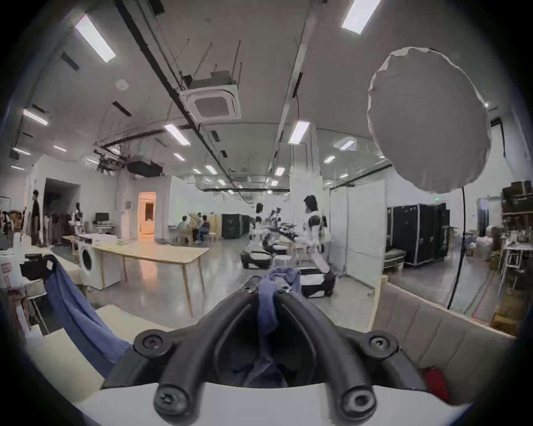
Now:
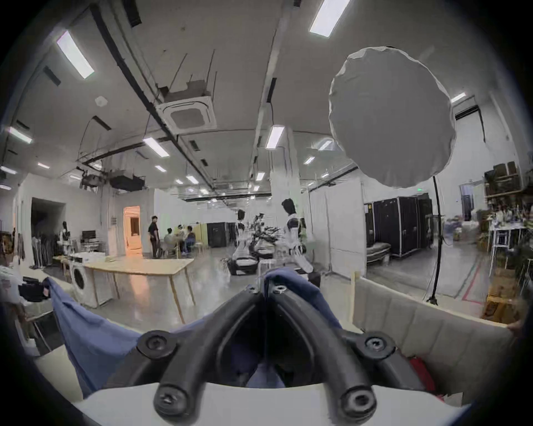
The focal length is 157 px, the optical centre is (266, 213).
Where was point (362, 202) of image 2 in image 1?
[385, 205]
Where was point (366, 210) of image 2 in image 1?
[387, 215]
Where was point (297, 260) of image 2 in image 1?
[314, 259]
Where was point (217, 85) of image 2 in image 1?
[243, 75]
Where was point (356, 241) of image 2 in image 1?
[375, 245]
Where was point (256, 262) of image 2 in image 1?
[271, 257]
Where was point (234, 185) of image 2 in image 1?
[253, 179]
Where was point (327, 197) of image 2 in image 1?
[349, 197]
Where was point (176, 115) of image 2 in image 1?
[200, 103]
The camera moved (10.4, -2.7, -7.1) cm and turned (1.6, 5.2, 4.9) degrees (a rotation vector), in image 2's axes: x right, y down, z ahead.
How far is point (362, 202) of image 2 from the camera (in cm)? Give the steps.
Same point in image 1: (385, 205)
Lens distortion: too large to triangulate
Estimated depth ≈ 214.6 cm
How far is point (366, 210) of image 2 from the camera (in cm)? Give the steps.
Same point in image 1: (387, 215)
Lens distortion: too large to triangulate
Estimated depth ≈ 389.3 cm
